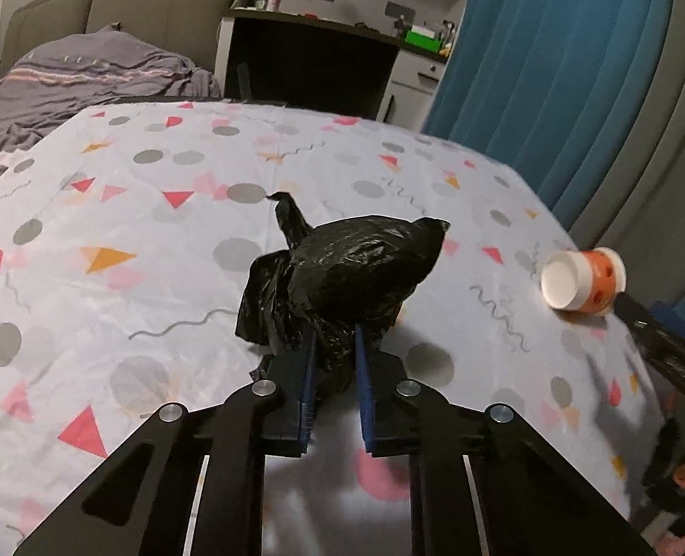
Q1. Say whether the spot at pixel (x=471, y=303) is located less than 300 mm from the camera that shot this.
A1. yes

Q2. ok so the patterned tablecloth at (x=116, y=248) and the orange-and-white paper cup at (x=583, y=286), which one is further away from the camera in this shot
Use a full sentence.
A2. Of the patterned tablecloth at (x=116, y=248) and the orange-and-white paper cup at (x=583, y=286), the one with the larger depth is the orange-and-white paper cup.

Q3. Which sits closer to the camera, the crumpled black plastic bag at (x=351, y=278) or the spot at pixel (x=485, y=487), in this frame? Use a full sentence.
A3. Between the crumpled black plastic bag at (x=351, y=278) and the spot at pixel (x=485, y=487), the one more in the foreground is the spot at pixel (x=485, y=487).

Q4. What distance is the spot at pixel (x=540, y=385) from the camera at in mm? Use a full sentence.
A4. The image puts the spot at pixel (x=540, y=385) at a depth of 178 mm.

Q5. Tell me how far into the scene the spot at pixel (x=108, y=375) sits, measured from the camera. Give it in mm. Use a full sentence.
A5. The z-distance from the camera to the spot at pixel (x=108, y=375) is 111 mm.

